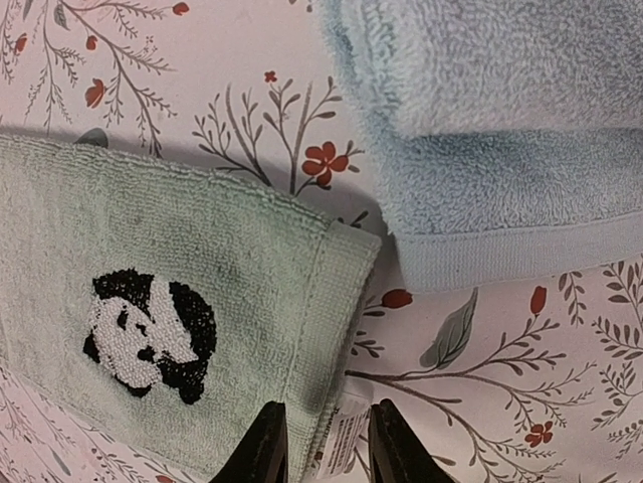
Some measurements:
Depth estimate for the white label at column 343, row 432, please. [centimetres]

Around 11.2cm

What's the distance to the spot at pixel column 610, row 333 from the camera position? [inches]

Around 3.8in

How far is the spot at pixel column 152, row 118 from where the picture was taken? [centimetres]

Around 10.5cm

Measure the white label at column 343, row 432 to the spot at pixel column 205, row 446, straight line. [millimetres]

Around 56mm

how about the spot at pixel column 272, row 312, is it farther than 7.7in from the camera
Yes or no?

No

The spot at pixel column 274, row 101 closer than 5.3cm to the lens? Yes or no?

No

